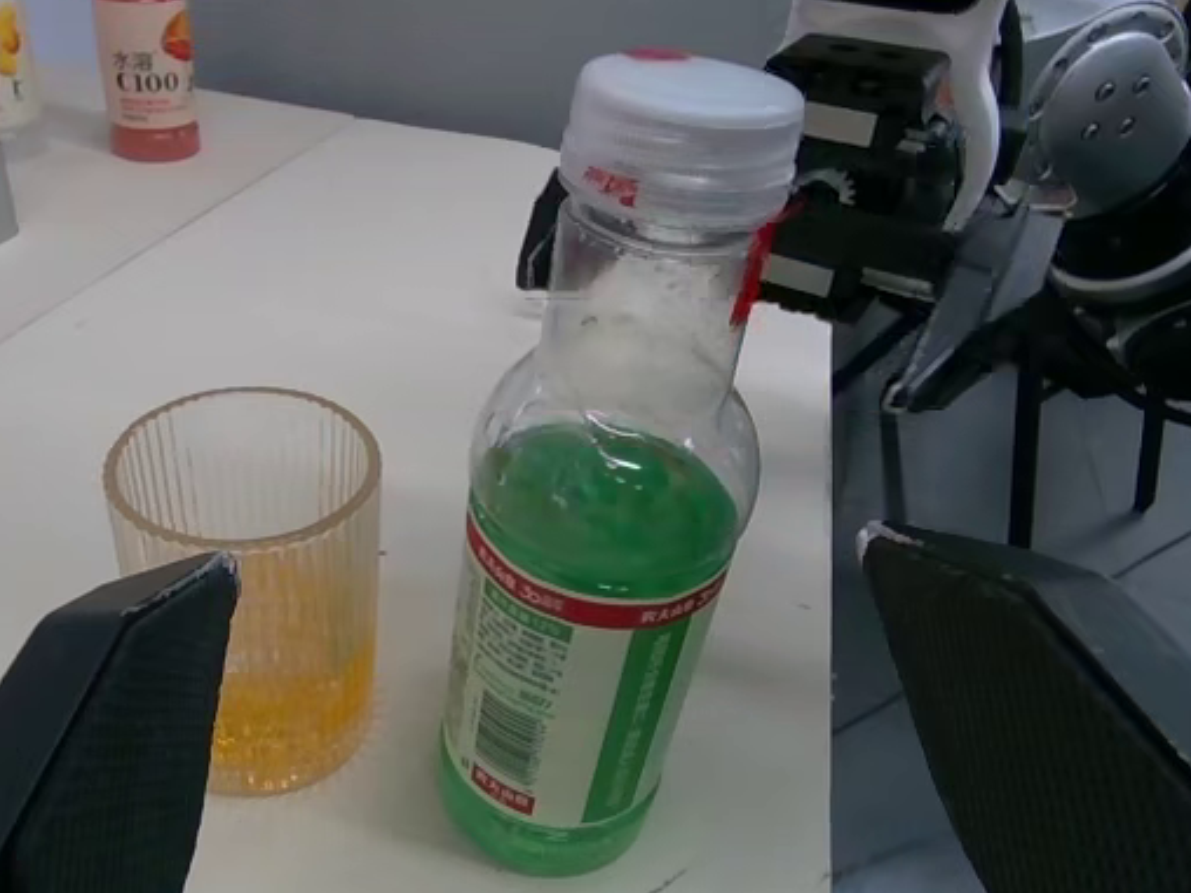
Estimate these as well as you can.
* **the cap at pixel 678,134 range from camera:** 14.7 cm
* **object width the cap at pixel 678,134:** 3.8 cm
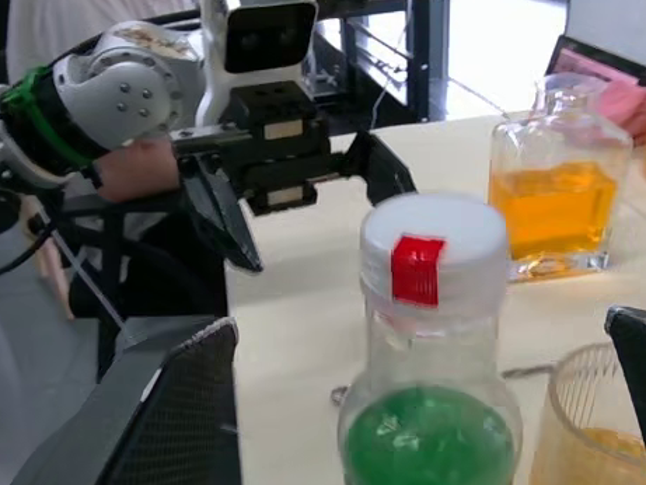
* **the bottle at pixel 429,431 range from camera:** 16.1 cm
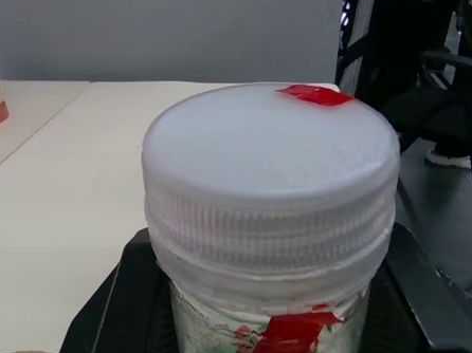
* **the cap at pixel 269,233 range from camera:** 5.2 cm
